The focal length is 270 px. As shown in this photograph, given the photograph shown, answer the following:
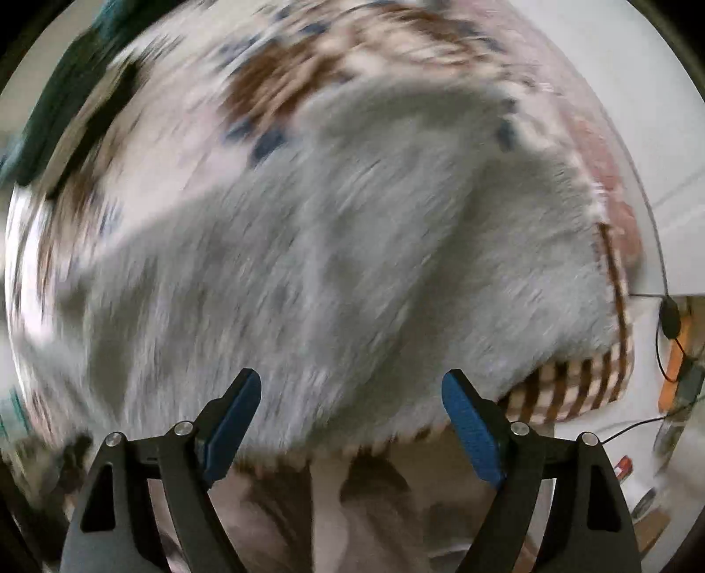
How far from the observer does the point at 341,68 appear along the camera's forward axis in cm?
20.2

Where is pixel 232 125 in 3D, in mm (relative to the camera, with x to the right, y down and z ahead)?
(-118, -166, 211)

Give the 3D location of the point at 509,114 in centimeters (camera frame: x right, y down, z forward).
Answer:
(15.3, -17.6, 18.9)

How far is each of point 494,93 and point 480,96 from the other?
0.070 feet

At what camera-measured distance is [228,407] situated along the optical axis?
0.260ft

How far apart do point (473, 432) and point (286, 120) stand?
10.34 inches

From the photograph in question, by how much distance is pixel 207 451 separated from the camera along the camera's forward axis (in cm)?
6.1

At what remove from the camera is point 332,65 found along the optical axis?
0.663 feet

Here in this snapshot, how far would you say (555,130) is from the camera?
18.7cm

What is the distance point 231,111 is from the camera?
0.211 meters

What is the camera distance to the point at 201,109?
0.701 feet

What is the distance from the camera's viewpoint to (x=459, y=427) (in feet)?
0.283

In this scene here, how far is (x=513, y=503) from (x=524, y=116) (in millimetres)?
304

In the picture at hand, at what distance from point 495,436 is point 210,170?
0.909 feet

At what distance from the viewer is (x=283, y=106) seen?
0.679 feet

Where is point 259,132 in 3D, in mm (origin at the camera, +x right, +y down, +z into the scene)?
(-86, -150, 209)
